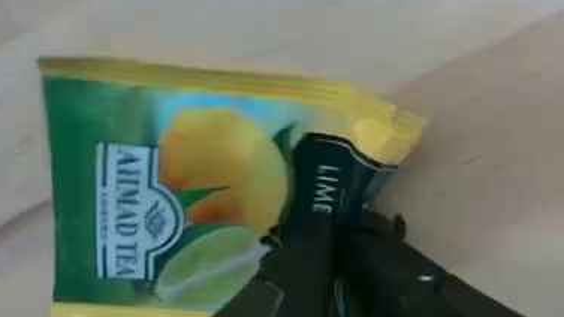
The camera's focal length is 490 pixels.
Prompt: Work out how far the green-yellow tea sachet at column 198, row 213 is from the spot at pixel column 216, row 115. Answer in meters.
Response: approx 0.020 meters

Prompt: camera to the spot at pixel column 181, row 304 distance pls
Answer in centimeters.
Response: Looks like 10.5 centimeters.

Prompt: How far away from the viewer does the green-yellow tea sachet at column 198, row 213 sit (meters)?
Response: The green-yellow tea sachet at column 198, row 213 sits about 0.096 meters away.

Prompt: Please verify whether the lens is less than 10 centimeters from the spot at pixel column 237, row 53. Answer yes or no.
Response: Yes.

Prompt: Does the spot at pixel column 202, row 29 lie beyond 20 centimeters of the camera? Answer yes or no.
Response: No.

